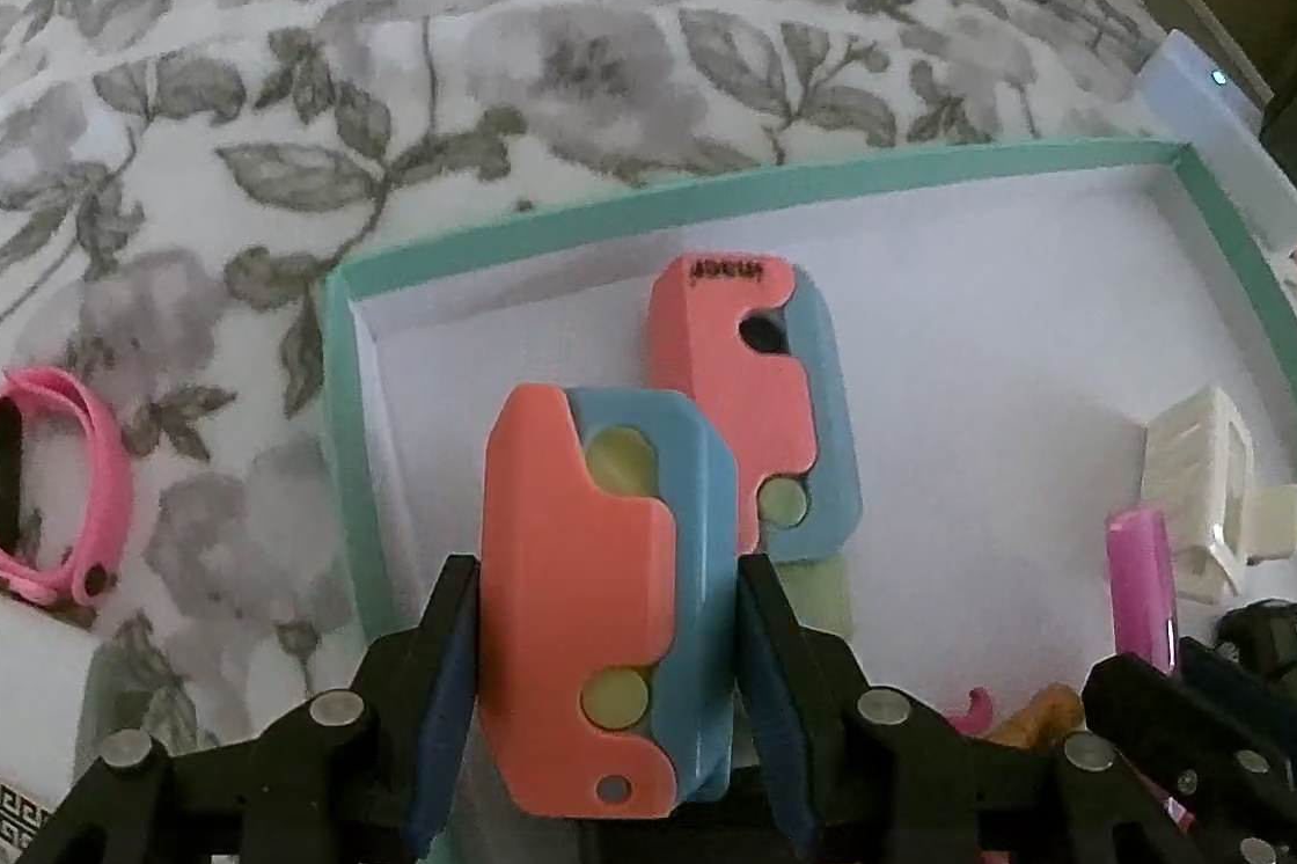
**Distance from the purple tube at (1134,535) to the flowered bedspread at (117,169)? A rough figure will do.**
~31 centimeters.

**How much is the width of the orange-and-blue toy at (606,598)? A rough figure will do.**
~4 centimeters.

**depth of the flowered bedspread
A rough figure will do.**
~19 centimeters.

